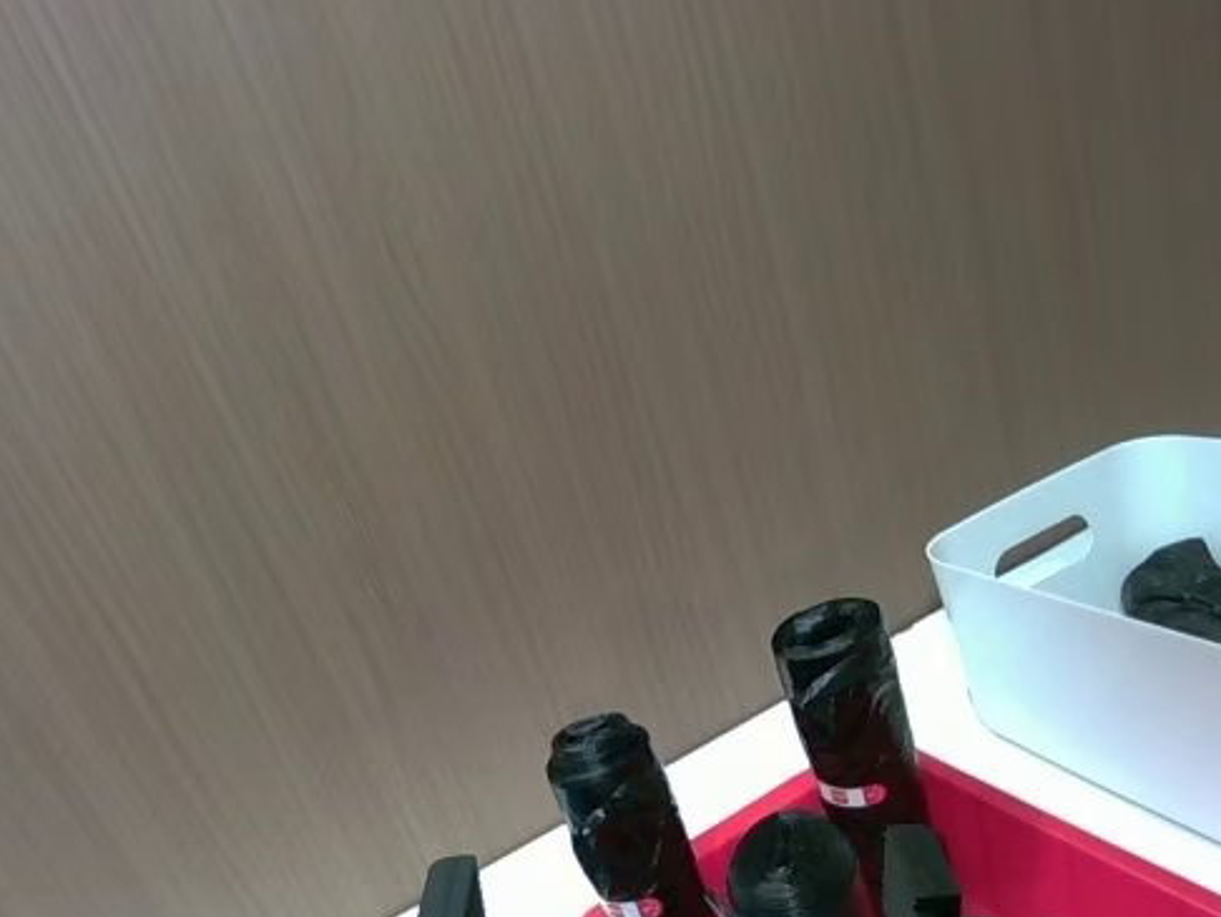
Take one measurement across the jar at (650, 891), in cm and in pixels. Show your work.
Physical span ≈ 4.0 cm
Endpoints: (603, 910), (699, 873)
Span in pixels = √((699 - 603)² + (910 - 873)²) = 103 px
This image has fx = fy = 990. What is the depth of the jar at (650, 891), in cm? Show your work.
Depth = focal length · physical span / span in pixels = 990 · 4.0 / 103 = 38.4 cm
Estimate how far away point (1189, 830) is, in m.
0.46
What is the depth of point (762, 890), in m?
0.27
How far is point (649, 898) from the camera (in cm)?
37.8
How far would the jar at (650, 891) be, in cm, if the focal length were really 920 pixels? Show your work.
Depth = focal length · physical span / span in pixels = 920 · 4.0 / 103 = 35.7 cm
